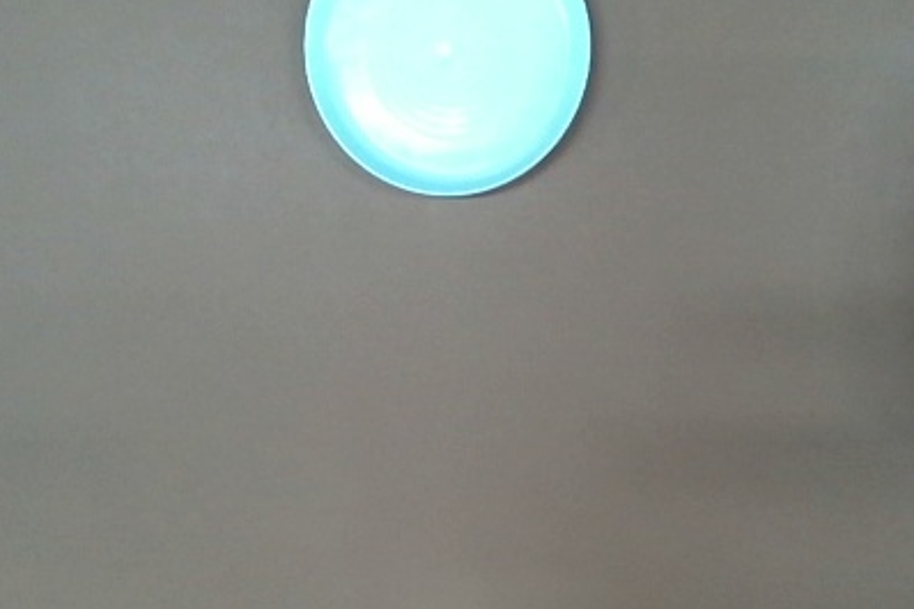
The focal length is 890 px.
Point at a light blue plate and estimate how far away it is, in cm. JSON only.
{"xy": [448, 42], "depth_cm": 57.9}
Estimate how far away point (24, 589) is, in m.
0.67
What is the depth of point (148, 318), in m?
0.63
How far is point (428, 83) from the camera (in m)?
0.58
